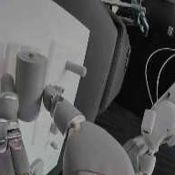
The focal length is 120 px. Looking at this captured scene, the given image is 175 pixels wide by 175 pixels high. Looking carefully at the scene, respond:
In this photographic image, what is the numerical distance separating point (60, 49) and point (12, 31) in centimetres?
10.8

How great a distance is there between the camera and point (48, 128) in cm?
26.2

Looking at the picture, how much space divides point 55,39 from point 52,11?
0.040m

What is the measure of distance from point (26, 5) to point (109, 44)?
51.6 centimetres

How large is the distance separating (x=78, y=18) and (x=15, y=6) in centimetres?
17.2

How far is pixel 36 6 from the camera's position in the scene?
0.500 feet

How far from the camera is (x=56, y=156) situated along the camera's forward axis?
37.1 cm

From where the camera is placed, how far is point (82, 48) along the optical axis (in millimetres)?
324

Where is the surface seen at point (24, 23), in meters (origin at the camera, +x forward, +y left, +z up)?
(0.139, 0.075, 0.070)

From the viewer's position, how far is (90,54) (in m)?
0.399

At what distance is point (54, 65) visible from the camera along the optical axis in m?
0.218

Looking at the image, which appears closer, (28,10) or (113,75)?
(28,10)

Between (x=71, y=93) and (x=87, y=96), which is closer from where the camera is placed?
(x=71, y=93)

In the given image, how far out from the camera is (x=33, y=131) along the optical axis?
0.706ft

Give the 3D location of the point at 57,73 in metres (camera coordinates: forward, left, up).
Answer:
(0.238, 0.056, 0.023)

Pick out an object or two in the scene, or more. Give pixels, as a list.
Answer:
- short smooth grey cylindrical peg (32, 83)

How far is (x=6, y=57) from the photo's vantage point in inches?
4.86

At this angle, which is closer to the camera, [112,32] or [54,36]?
[54,36]
